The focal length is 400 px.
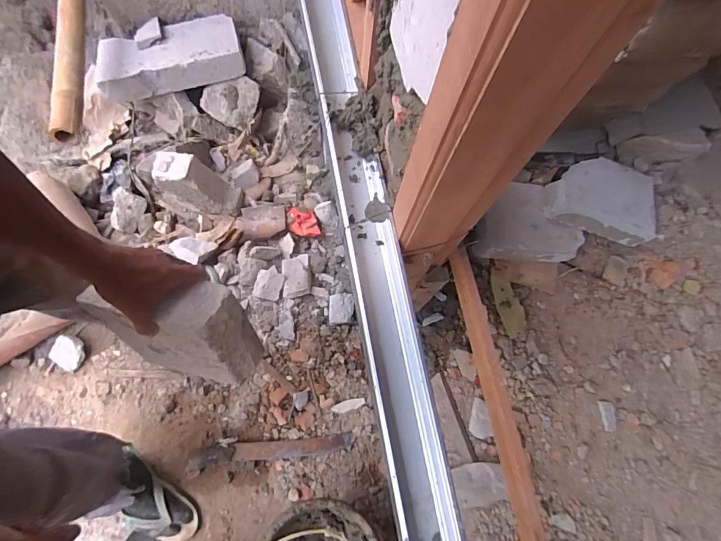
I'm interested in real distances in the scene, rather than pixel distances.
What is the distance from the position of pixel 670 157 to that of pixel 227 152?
4.058 feet

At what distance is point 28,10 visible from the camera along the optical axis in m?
1.094

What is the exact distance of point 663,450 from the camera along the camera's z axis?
956mm

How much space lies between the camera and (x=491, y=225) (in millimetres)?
1060

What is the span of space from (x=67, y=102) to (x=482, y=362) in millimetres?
985

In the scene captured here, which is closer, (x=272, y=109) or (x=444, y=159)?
(x=444, y=159)

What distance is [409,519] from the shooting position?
0.495 meters

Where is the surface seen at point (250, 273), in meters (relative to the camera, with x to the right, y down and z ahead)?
(-0.290, 0.008, 1.064)

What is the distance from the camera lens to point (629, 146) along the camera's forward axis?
1124 mm

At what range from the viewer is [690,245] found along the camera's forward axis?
1094 mm

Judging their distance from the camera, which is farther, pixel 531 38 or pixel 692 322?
pixel 692 322

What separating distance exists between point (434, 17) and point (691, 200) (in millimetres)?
1140

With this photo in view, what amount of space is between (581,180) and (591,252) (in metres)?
0.210

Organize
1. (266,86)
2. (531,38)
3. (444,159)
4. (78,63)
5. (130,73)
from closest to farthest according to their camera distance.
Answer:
(531,38) < (444,159) < (78,63) < (130,73) < (266,86)

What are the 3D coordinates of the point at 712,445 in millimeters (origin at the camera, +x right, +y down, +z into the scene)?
(839, 418, 965)

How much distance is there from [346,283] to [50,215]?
28.05 inches

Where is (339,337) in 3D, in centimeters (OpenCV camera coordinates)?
(-5.3, 17.1, 103.0)

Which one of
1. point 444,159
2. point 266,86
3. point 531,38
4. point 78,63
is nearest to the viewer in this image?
point 531,38

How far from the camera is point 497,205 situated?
1.071 m

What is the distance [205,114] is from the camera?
3.791 ft

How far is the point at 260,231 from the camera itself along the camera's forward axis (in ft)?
3.585

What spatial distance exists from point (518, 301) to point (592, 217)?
0.267 meters
